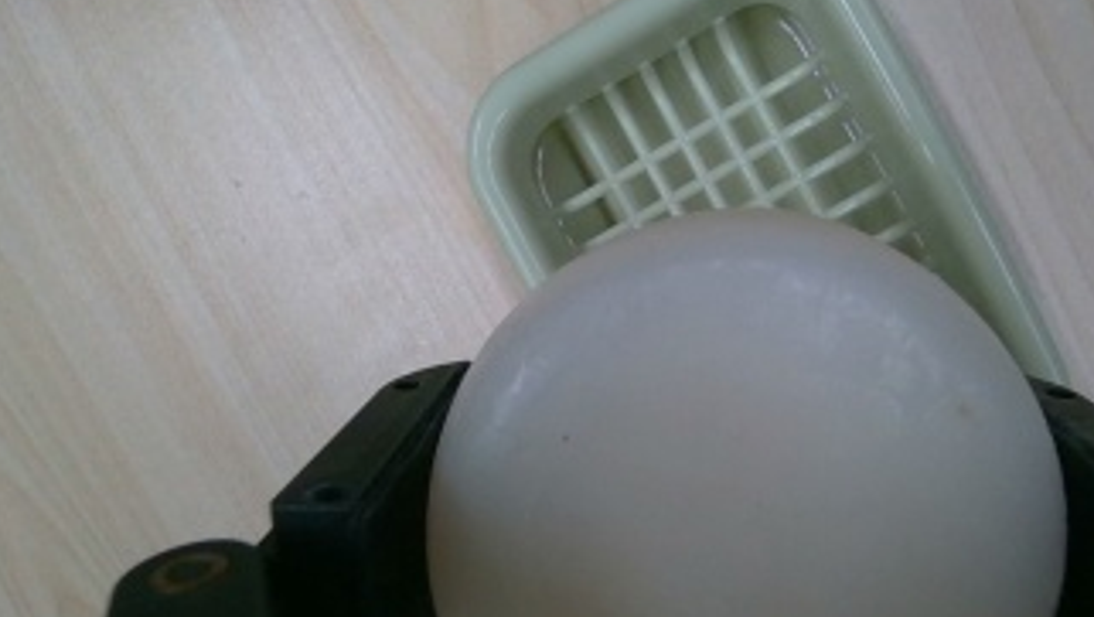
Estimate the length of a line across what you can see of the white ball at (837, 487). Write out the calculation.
Real size ≈ 6.3 cm
Opposite edges: (434, 487), (1058, 487)
Apparent size = 1058 - 434 = 624 px
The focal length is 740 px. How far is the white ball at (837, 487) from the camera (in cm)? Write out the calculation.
Depth = focal length × real size / apparent size = 740 × 6.3 / 624 = 7.5 cm
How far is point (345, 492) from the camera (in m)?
0.068
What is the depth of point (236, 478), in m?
0.192
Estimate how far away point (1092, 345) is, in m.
0.173
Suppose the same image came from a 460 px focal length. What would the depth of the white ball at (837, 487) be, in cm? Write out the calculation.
Depth = focal length × real size / apparent size = 460 × 6.3 / 624 = 4.6 cm
